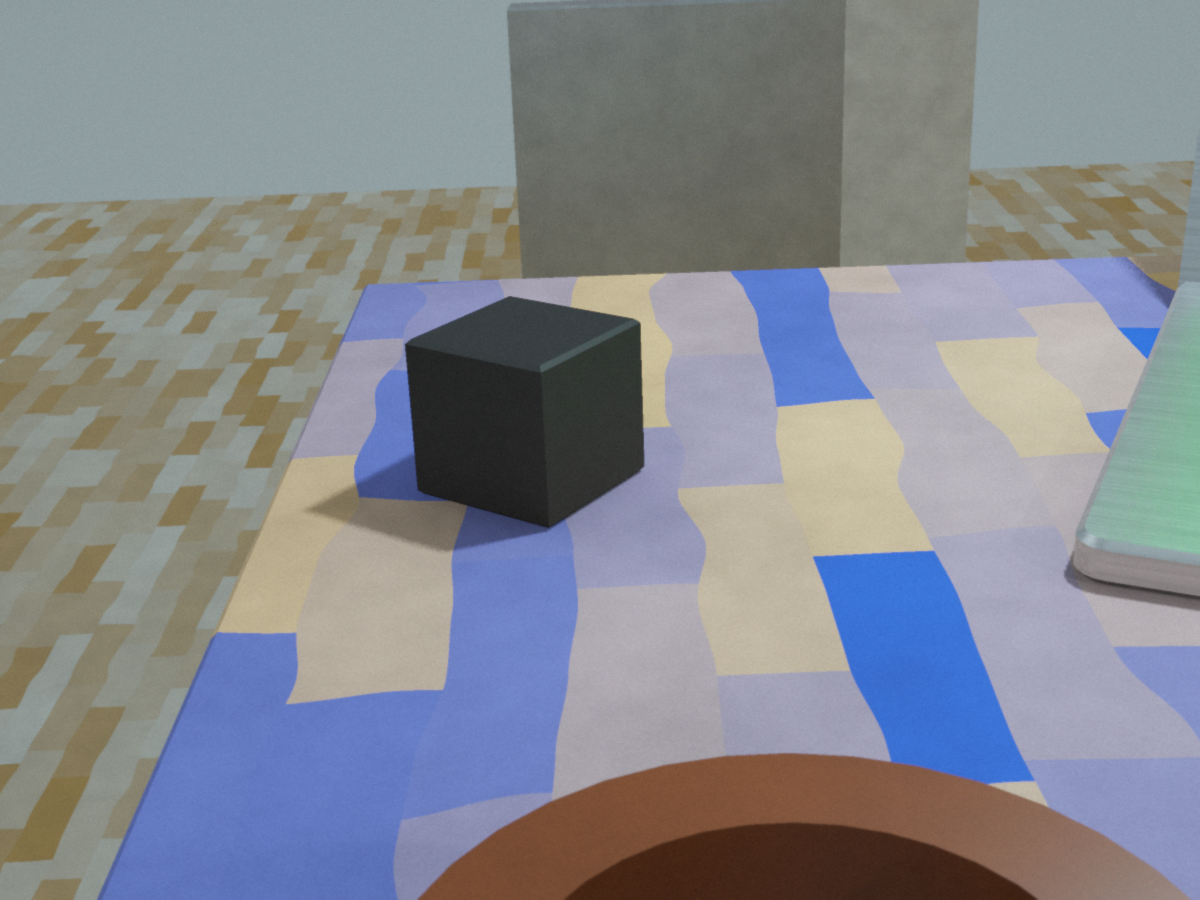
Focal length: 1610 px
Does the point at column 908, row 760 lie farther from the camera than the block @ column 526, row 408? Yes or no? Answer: No
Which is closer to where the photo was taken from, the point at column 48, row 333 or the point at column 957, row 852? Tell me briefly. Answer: The point at column 957, row 852, it seems.
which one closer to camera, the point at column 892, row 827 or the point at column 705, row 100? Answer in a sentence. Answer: The point at column 892, row 827 is nearer.
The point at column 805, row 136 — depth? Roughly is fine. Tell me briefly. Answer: Depth: 226 centimeters.
